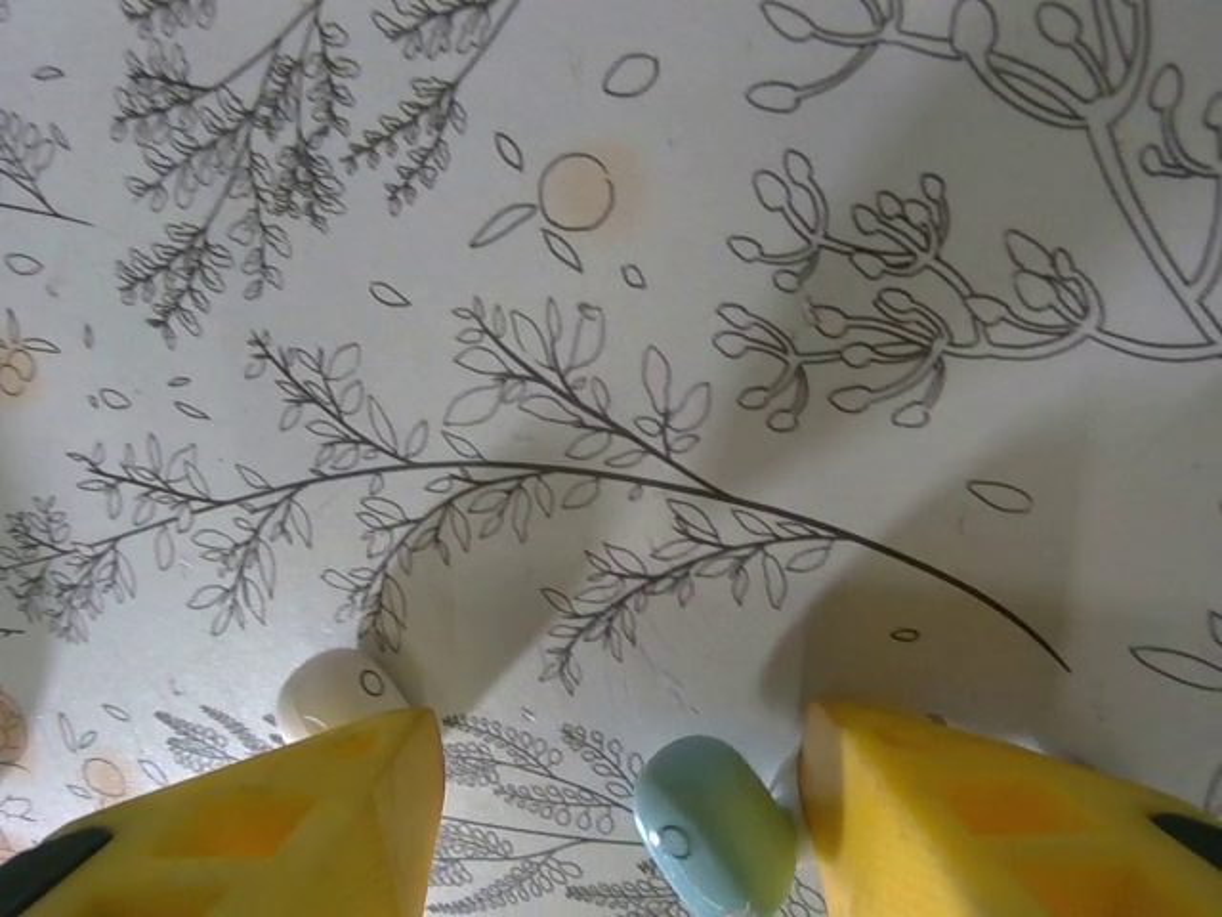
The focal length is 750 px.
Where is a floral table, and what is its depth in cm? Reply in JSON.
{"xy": [575, 287], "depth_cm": 8.9}
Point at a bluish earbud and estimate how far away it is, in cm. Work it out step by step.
Pixel: (711, 828)
Opposite edges: (666, 876), (765, 789)
Size in pixels = √((765 − 666)² + (876 − 789)²) = 132 px
Actual size ≈ 1.5 cm
Depth = focal length × actual size / size in pixels = 750 × 1.5 / 132 = 8.5 cm
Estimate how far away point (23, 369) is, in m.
0.115
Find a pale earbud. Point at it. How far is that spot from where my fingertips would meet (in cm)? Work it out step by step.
Where the fingertips would meet: pixel (626, 742), depth ≈ 9.3 cm
Pale earbud: pixel (340, 690), depth ≈ 10.2 cm
Forward = object depth − fingertip depth = 10.2 − 9.3 = 0.9 cm
Right of the fingertips ≈ -3.9 cm
Down from the fingertips ≈ -0.4 cm
Distance = √(forward² + right² + down²) = √(0.9² + (-3.9)² + (-0.4)²) = 4.0 cm
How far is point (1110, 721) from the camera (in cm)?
8.4
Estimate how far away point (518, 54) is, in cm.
8.5
